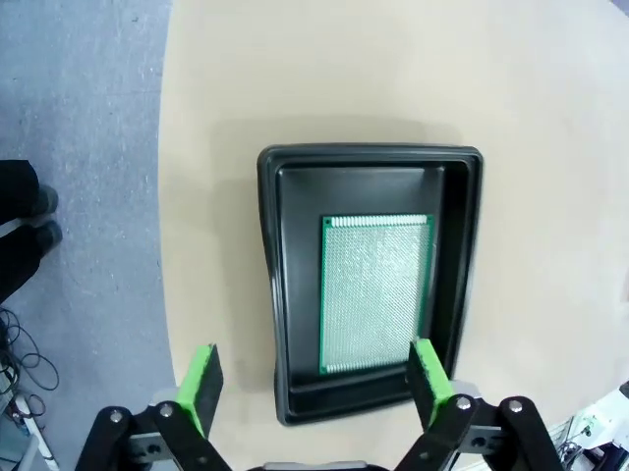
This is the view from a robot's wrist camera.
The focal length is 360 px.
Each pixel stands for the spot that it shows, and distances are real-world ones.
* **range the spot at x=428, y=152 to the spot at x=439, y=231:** 68mm.
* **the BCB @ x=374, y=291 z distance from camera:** 247mm.
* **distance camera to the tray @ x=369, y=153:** 185mm.
